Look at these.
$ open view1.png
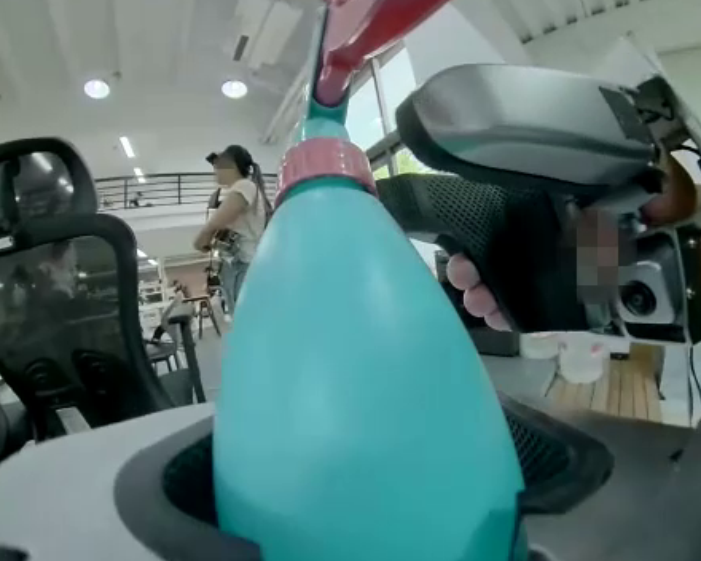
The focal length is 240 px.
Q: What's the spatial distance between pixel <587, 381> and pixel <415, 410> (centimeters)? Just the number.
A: 181.4
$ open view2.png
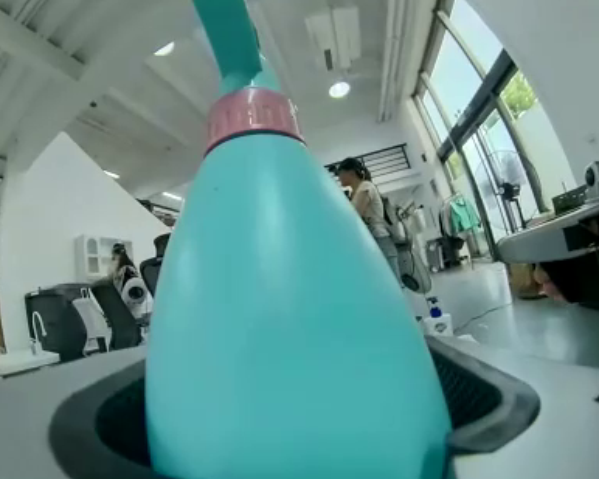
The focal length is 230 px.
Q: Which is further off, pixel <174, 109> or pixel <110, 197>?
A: pixel <174, 109>
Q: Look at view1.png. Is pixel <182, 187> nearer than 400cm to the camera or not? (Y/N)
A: N
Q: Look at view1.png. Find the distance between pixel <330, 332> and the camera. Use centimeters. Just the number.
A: 6.5
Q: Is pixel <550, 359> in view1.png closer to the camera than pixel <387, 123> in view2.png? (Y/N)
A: Y
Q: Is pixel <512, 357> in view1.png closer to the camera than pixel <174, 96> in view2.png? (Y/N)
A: Y
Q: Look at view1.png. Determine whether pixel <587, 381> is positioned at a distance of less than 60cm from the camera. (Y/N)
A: N
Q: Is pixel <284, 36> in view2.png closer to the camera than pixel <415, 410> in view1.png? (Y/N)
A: N
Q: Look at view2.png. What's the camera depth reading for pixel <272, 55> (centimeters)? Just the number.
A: 423.5
